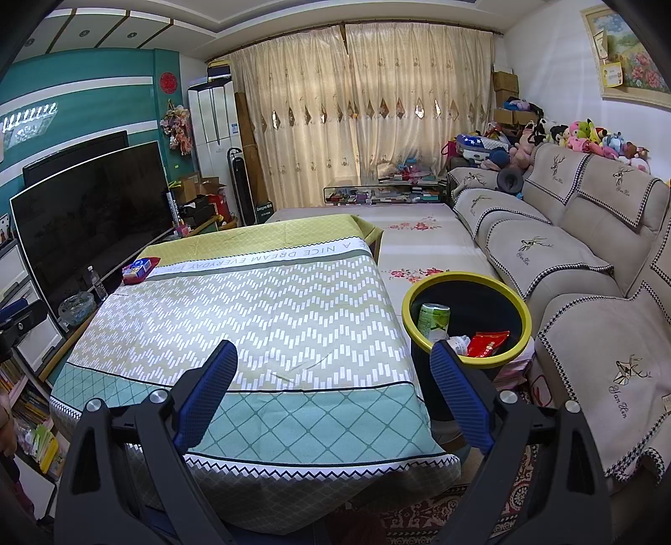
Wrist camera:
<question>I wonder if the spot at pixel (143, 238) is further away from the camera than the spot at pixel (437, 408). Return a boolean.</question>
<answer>true</answer>
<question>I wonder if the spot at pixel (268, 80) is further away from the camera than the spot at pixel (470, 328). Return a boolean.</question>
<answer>true</answer>
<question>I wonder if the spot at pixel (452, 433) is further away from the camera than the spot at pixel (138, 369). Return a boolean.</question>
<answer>true</answer>
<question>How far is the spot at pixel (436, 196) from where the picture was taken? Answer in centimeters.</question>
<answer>The range from the camera to the spot at pixel (436, 196) is 243.1 cm.</answer>
